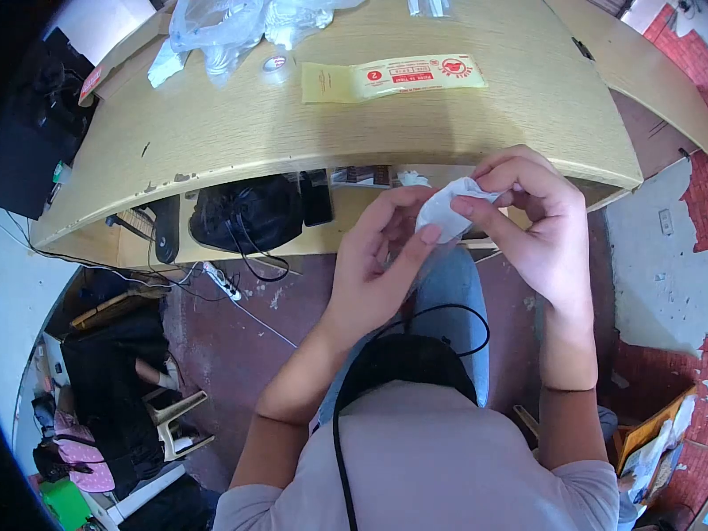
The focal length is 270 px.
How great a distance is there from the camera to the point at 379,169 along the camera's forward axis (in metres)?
0.640

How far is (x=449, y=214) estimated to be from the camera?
19.0 centimetres

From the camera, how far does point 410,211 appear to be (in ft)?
0.705

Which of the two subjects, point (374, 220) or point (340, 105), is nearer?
point (374, 220)

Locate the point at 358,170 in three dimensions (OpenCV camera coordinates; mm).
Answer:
(6, -231, 639)

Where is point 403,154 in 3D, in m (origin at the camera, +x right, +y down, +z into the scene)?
(0.044, -0.103, 0.234)

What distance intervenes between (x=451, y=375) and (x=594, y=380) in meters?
0.227

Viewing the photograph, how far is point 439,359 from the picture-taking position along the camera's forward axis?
402 mm

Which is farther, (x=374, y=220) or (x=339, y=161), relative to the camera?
(x=339, y=161)

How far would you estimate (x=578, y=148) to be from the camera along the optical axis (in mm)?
206

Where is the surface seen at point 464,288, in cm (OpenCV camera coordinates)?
(23.6, 5.0, 54.7)

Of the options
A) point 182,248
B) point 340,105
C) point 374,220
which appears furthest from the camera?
point 182,248

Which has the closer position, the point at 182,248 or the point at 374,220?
the point at 374,220

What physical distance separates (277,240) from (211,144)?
1.443 ft

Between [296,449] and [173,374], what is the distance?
144.8cm

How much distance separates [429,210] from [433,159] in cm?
6.9

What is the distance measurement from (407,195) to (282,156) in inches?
5.12

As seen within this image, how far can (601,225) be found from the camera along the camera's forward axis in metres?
1.110

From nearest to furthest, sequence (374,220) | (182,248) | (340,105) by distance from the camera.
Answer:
1. (374,220)
2. (340,105)
3. (182,248)

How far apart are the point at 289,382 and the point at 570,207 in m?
0.300

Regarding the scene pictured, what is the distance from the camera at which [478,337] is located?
0.488m

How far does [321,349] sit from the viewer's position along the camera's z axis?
242 millimetres

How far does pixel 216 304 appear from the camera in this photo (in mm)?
1292
